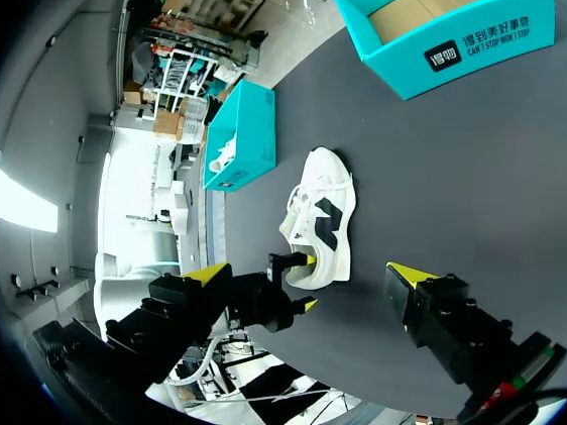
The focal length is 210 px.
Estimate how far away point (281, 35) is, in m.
2.433
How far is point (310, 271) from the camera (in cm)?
39.2
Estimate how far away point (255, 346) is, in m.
1.632
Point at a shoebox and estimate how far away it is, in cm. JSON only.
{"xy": [245, 117], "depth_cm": 60.3}
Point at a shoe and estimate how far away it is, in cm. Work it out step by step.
Position in the image: (321, 205)
Edges: (311, 288), (323, 147)
Apparent span = sqrt((323 - 311)**2 + (288 - 147)**2) = 142 px
Actual span ~ 28.0 cm
Depth = focal length * actual span / apparent span = 210 * 28.0 / 142 = 41.4 cm
